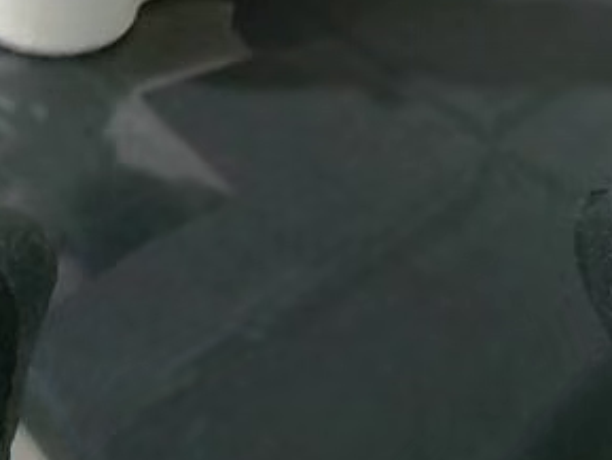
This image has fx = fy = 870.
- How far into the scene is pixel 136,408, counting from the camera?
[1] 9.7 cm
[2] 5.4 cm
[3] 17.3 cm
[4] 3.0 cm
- 3
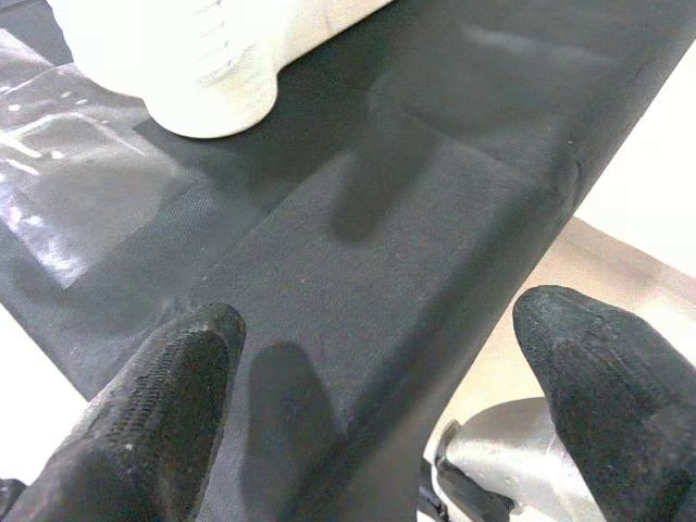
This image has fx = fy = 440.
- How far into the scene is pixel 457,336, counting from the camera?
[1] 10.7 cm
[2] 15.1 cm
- 2
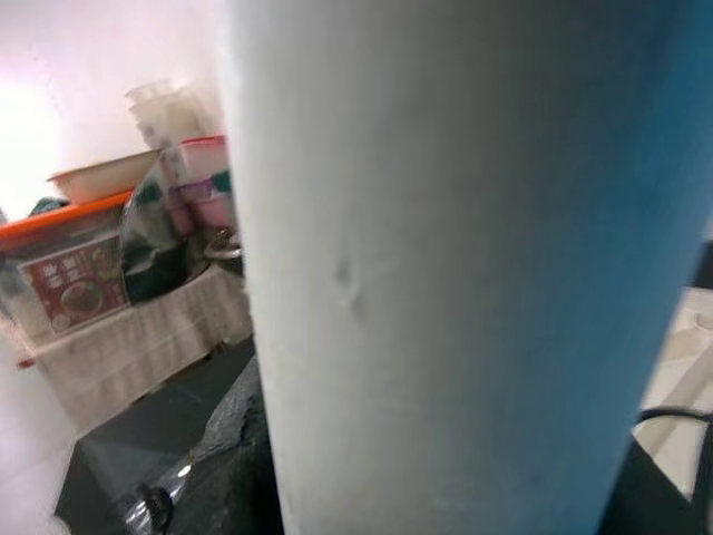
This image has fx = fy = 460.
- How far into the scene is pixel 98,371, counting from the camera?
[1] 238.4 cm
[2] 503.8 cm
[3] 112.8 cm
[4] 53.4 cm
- 3
